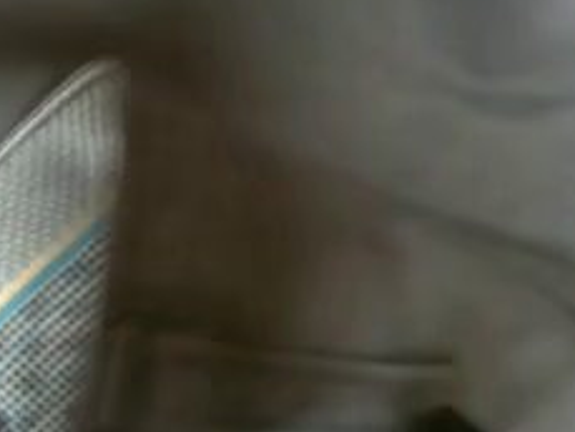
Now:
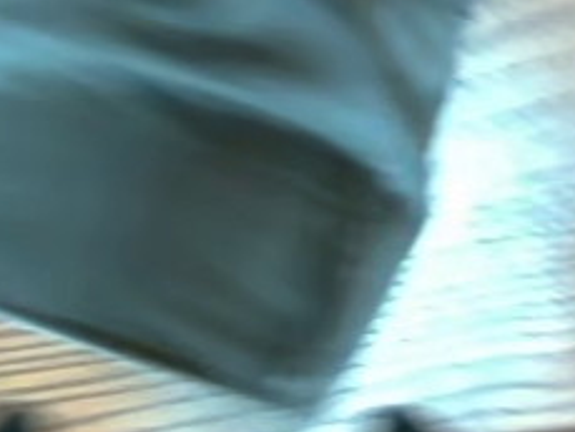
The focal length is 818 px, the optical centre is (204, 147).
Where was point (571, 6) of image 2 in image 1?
out of view
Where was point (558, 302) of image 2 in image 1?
out of view
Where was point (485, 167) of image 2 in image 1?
out of view
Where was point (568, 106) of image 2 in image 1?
out of view
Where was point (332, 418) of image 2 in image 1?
out of view
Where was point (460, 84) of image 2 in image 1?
out of view
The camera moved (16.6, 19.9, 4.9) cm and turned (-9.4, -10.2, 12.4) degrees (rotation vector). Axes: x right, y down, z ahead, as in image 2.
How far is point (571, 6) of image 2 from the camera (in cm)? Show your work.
Same point in image 1: out of view, so can't triangulate
Estimated depth ≈ 17.8 cm
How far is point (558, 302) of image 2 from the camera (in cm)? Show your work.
Same point in image 1: out of view, so can't triangulate
Estimated depth ≈ 20.8 cm
